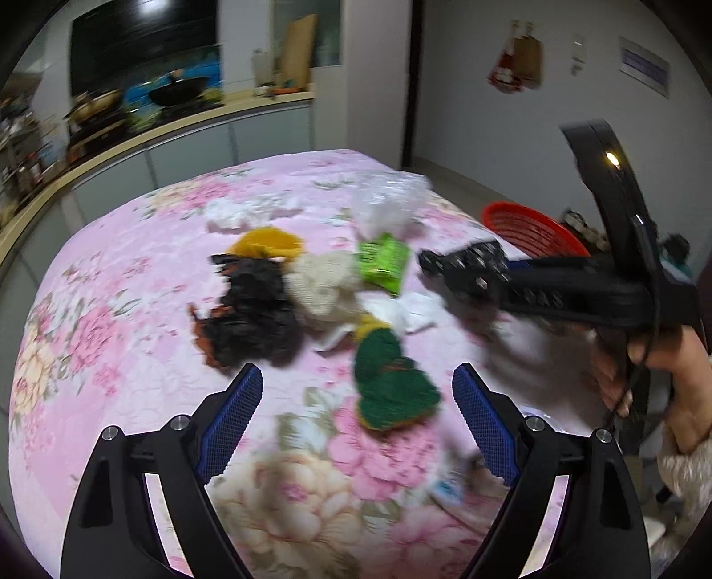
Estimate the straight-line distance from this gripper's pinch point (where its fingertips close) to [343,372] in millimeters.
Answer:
50

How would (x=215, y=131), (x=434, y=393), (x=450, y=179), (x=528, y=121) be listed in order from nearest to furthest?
1. (x=434, y=393)
2. (x=215, y=131)
3. (x=528, y=121)
4. (x=450, y=179)

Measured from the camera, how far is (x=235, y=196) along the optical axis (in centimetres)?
35.5

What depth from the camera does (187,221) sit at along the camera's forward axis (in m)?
0.311

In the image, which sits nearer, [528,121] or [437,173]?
[528,121]

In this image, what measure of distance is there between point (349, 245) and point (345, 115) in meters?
0.899

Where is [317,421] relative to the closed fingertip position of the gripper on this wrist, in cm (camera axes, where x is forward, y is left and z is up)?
(2.2, 2.3, -4.1)

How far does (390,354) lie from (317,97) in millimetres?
1225

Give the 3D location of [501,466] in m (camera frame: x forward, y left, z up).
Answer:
(0.062, -0.044, -0.051)

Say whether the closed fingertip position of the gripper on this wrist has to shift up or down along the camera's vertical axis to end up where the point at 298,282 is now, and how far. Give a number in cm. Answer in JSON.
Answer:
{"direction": "up", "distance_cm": 4.3}

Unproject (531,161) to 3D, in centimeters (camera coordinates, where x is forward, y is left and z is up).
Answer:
(150.9, -127.6, 96.9)

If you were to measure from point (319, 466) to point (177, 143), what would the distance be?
1153 mm

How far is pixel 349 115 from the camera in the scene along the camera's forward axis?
897 millimetres

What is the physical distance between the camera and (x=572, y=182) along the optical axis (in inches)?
51.71

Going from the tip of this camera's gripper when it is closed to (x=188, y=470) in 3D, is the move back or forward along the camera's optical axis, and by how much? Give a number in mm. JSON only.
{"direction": "back", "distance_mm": 81}

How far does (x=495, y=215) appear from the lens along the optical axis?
0.406 meters

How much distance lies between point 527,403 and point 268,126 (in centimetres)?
124.8

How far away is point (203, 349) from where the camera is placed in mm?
157

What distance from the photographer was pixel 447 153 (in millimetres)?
2087

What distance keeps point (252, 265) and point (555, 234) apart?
0.494m

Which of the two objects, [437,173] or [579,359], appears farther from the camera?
[437,173]

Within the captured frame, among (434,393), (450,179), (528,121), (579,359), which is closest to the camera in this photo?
(434,393)

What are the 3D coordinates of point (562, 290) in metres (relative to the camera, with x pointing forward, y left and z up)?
(0.097, -0.093, 0.003)

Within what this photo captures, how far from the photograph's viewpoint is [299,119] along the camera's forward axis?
1030mm

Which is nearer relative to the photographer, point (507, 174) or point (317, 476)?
point (317, 476)

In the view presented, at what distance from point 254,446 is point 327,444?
0.044m

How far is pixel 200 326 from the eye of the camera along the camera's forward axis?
144 mm
